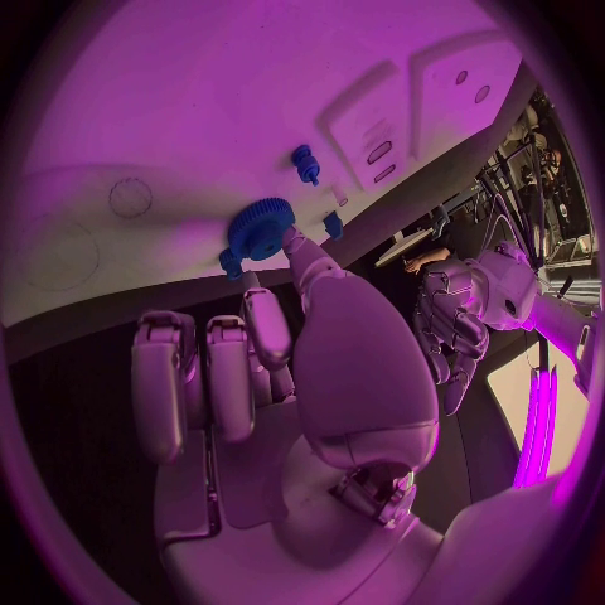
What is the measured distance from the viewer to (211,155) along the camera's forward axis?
0.065 meters

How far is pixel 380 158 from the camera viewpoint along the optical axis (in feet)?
0.370

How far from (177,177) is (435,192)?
46.1cm

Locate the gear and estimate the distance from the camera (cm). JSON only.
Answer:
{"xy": [257, 231], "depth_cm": 12.6}

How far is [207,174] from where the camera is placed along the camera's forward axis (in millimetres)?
74

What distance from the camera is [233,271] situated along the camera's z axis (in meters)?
0.154

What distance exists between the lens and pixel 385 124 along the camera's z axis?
0.080m

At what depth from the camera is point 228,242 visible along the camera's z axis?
0.466 feet

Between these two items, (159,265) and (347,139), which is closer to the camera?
(347,139)

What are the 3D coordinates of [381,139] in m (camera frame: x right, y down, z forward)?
(0.060, -0.094, 0.092)

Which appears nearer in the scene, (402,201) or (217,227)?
(217,227)

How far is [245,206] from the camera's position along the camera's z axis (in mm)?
113

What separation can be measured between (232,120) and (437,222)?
60.11 inches

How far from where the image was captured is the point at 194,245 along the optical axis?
4.61 inches

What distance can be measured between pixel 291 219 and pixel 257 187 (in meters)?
0.043

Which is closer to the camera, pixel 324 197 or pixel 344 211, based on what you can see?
pixel 324 197

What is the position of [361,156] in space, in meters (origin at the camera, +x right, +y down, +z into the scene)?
(0.048, -0.088, 0.105)

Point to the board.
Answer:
(189, 115)

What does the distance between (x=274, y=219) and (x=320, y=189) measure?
50 millimetres
